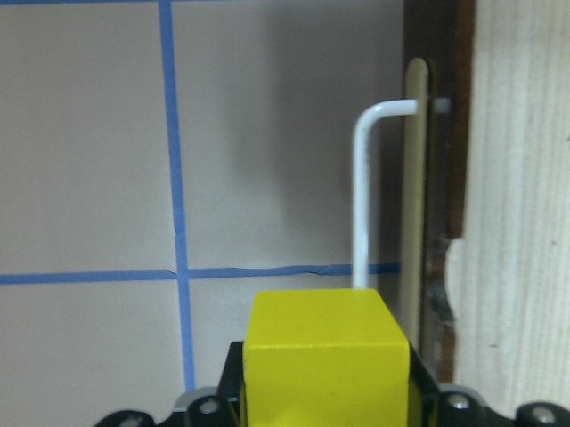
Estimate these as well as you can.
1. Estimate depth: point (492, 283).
about 26.3 cm
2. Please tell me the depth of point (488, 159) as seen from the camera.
about 24.8 cm
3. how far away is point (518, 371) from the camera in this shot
about 27.6 cm
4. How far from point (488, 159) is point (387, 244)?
about 15.2 cm
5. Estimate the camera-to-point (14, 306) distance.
about 38.1 cm
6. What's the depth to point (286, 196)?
about 37.3 cm
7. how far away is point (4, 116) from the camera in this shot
about 34.9 cm
